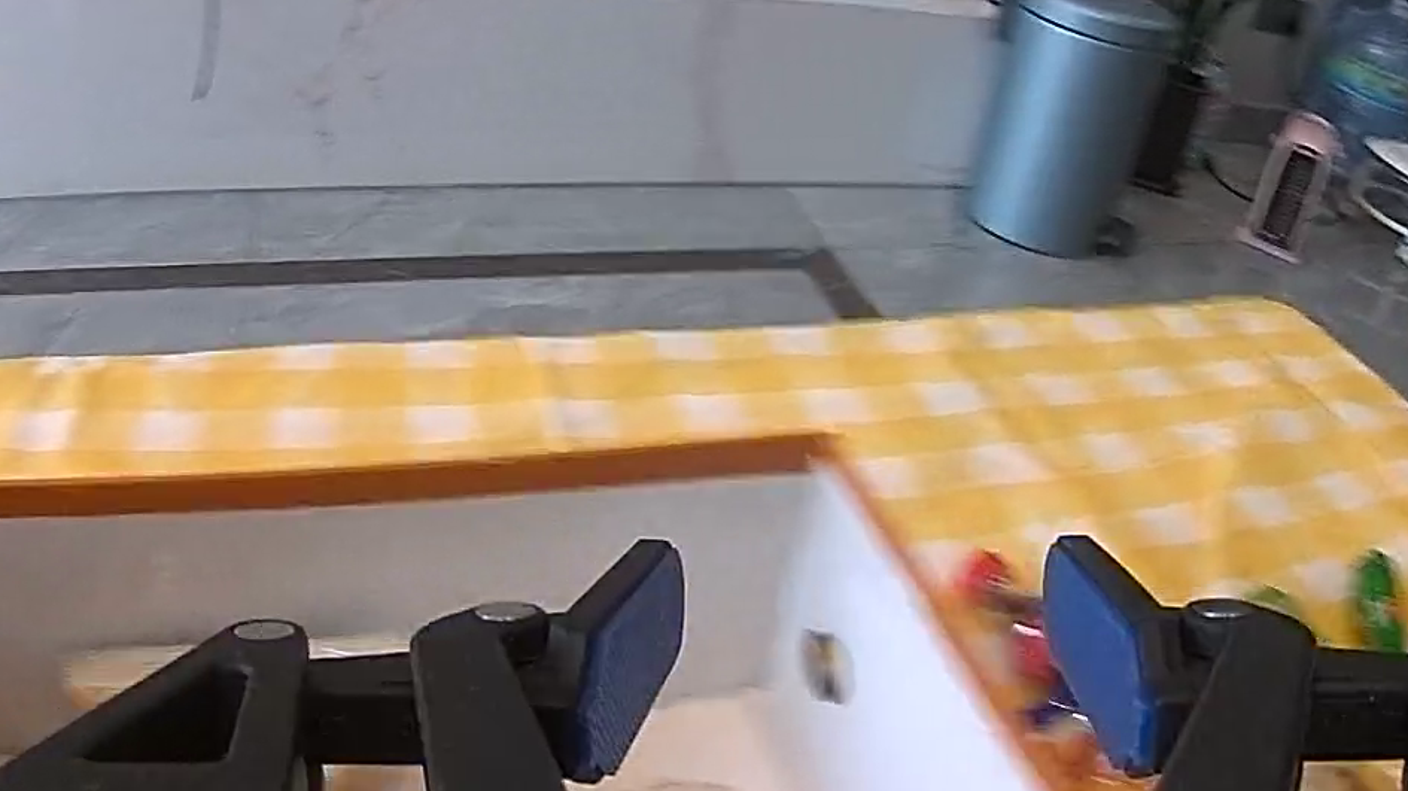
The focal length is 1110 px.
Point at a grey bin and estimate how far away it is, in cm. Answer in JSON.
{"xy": [1085, 45], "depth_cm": 157.8}
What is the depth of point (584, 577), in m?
0.308
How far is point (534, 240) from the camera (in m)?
1.442
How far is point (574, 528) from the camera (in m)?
0.302
